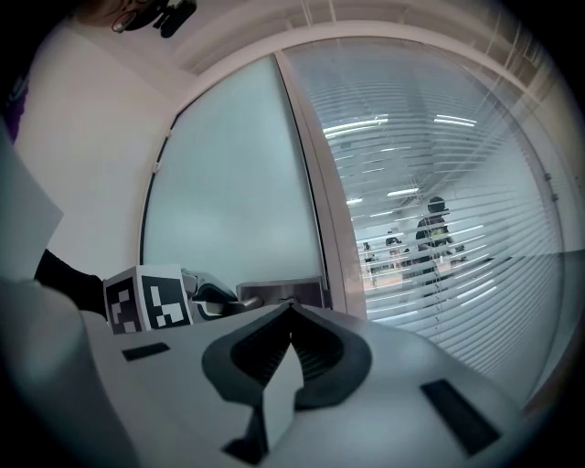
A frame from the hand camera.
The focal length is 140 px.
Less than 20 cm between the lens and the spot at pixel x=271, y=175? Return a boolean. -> false
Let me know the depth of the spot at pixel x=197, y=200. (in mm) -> 417 mm
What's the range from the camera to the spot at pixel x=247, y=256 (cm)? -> 31.8 cm
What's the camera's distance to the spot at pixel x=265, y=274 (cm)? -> 29.6 cm
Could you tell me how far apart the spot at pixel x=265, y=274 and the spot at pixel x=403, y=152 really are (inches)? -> 16.3 in
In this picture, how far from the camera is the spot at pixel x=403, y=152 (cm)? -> 22.7 cm
